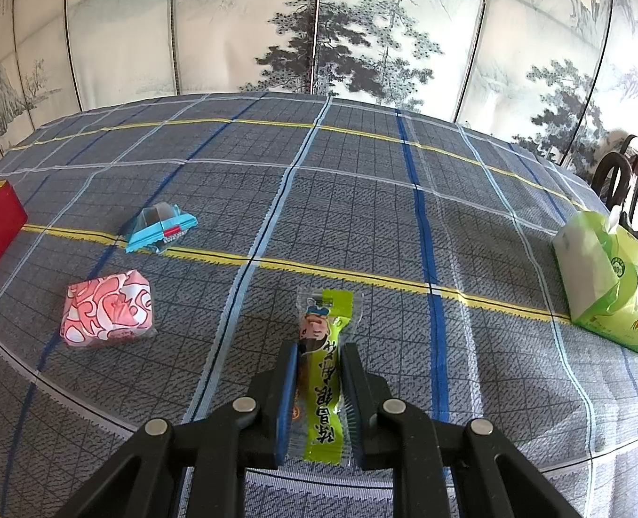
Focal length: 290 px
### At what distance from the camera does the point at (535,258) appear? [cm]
19.2 centimeters.

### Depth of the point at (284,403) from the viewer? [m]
0.076 meters.

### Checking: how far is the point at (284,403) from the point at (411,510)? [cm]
4.8 centimeters.

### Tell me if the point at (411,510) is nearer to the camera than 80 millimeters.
Yes.

